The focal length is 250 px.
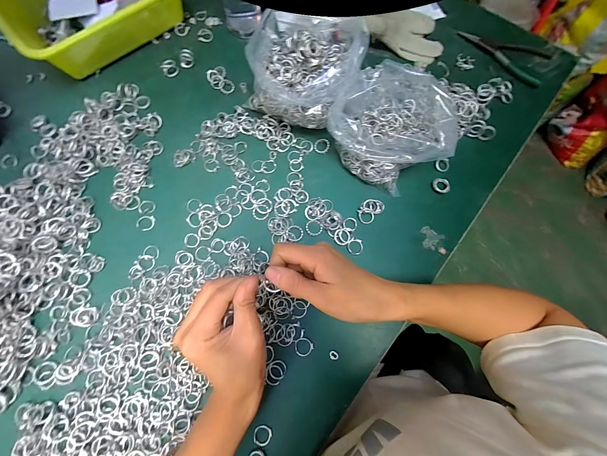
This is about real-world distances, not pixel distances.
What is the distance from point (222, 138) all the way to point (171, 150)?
79 millimetres

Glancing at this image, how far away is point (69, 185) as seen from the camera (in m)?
0.37

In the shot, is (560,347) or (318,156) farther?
(318,156)

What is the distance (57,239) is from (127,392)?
0.22 m

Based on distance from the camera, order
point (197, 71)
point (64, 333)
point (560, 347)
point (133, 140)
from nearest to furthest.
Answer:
point (560, 347)
point (64, 333)
point (133, 140)
point (197, 71)

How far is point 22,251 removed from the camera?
0.34 metres

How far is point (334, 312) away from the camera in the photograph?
8.24 inches

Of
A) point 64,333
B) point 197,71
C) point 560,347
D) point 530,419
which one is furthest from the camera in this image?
point 197,71

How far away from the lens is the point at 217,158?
0.39 meters

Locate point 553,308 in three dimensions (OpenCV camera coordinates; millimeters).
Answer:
(256, 82, 261)

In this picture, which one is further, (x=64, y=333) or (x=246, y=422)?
(x=64, y=333)

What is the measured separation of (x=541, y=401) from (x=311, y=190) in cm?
31.5

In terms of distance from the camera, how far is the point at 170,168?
0.39m

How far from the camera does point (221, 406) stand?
0.21 meters

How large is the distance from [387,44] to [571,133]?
1.35 m

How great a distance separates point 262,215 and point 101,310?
0.24 meters

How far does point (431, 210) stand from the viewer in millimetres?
376

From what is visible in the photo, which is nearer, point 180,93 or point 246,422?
point 246,422

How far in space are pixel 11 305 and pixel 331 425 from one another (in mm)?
422

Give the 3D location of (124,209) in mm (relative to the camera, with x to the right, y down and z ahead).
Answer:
(-258, -27, 367)

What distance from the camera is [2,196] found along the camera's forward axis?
356 mm

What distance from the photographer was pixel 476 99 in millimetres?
424

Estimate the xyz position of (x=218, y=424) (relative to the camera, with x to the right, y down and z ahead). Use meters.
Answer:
(-0.071, 0.164, 0.214)
